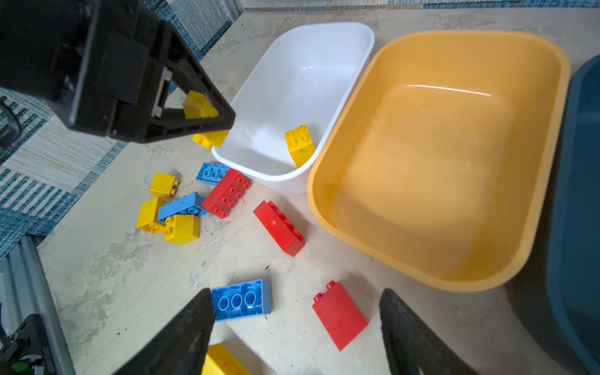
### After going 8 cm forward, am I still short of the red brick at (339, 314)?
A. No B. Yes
A

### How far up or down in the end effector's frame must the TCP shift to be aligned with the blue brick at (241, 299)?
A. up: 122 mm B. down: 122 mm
B

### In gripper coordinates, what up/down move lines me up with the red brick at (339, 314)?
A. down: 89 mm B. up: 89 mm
A

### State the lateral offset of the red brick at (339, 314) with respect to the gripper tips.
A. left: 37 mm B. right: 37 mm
B

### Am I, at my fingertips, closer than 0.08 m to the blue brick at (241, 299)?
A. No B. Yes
A

